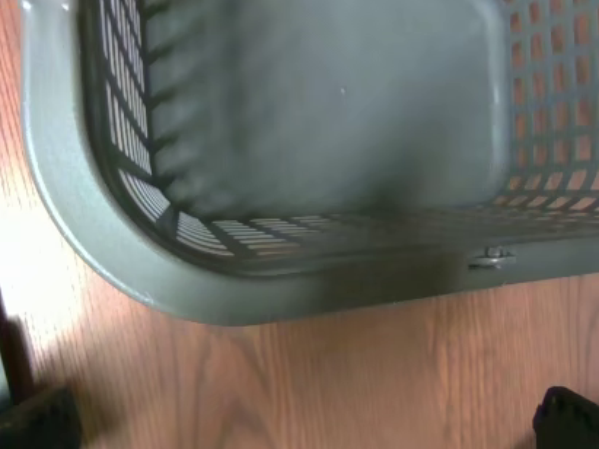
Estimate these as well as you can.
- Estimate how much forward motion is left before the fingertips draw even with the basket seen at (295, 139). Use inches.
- ~14.0 in
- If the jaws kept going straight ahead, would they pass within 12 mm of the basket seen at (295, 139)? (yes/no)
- no
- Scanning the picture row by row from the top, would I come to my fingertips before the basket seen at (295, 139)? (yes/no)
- no
